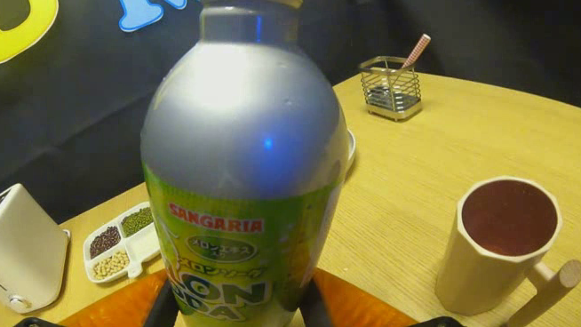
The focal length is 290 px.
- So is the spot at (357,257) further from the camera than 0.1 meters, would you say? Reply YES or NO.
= YES
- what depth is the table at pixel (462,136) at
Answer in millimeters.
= 419
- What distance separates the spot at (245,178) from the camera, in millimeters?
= 68
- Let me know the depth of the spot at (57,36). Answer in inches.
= 16.8
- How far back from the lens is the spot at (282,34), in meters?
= 0.074
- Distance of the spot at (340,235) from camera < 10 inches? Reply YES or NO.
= NO
